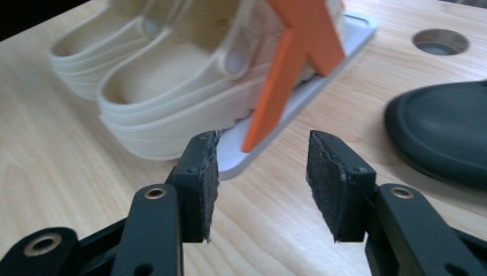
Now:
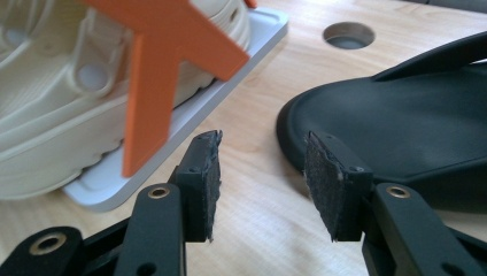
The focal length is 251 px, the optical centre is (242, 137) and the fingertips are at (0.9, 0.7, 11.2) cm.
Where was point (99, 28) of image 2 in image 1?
[251, 20]
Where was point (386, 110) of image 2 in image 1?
out of view
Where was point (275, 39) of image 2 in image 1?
[365, 42]
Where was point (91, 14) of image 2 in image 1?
[245, 7]
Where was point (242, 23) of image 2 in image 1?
[342, 25]
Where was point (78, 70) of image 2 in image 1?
[229, 55]
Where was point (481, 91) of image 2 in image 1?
out of view
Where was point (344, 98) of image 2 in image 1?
[452, 99]
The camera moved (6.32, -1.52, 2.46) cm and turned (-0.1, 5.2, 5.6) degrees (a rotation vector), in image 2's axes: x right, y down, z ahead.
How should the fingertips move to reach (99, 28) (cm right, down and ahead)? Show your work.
Same point in image 1: (251, 20)
Lens distortion: small
Corrected for the turn = (251, 20) rotated by (0.1, -5.2, -5.6) degrees = (217, 20)
Disparity in x = 217 - 99 = 118 px
Pixels from centre = 217 - 242 = -25 px
Depth = (focal length · move right - pixels from centre · move ahead) / disparity = (251 · 6.32 - (-25) · 2.46) / 118 = (1586.32 - (-61.5)) / 118 = 1647.82 / 118 = 14.0 cm
Right of the camera ≈ -8.1 cm
Down from the camera ≈ -6.2 cm
From the fingertips = (right, down, depth) - fingertips = (-8.1, -6.2, 14.0) - (0.9, 0.7, 11.2) = (-9.0, -6.9, 2.8) cm
Between the fingers? no
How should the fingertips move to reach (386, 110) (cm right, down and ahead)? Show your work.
Same point in image 1: out of view, so can't triangulate
Estimated depth ≈ 15.6 cm
Right of the camera = (x - centre x) · depth / focal length = (386 - 242) · 15.6 / 251 = 8.9 cm
Down from the camera = (y - centre y) · depth / focal length = (110 - 137) · 15.6 / 251 = -1.7 cm
From the fingertips = (right, down, depth) - fingertips = (8.9, -1.7, 15.6) - (0.9, 0.7, 11.2) = (8.0, -2.4, 4.4) cm
Between the fingers? no
